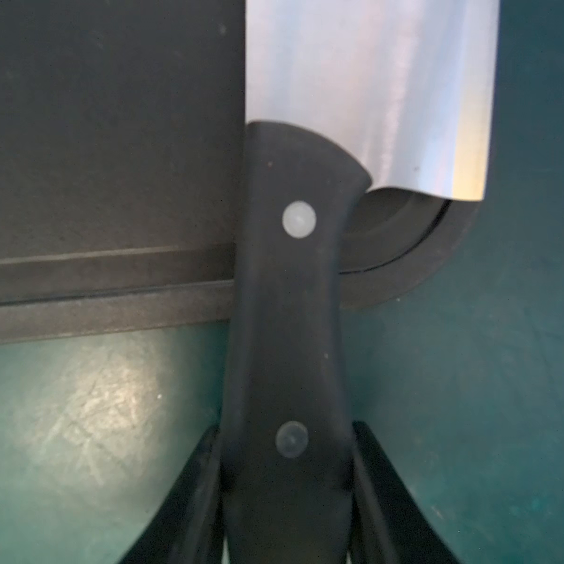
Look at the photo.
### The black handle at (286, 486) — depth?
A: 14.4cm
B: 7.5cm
B

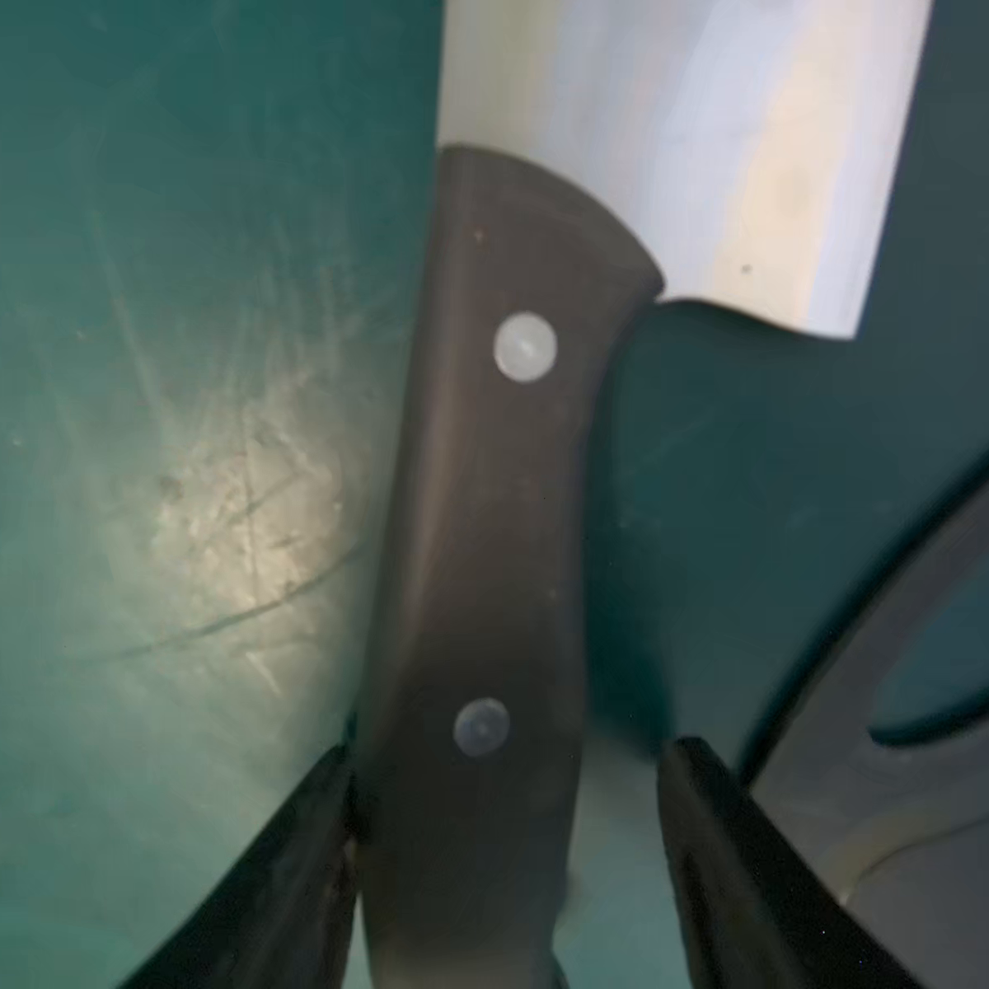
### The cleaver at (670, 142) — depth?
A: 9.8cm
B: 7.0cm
B

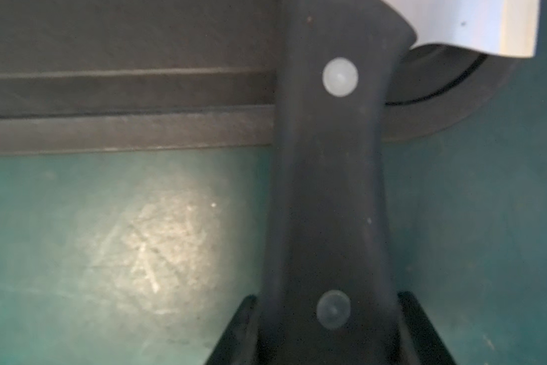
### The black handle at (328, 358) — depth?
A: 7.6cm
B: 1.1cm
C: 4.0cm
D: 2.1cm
A

